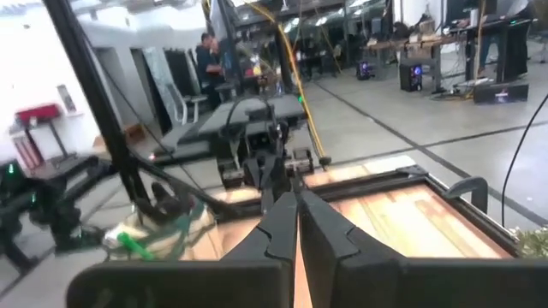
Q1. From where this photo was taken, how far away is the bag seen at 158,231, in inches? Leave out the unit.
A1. 19.1

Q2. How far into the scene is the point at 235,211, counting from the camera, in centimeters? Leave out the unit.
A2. 71.9

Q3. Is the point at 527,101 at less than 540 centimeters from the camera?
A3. yes

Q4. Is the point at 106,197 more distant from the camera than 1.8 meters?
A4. yes

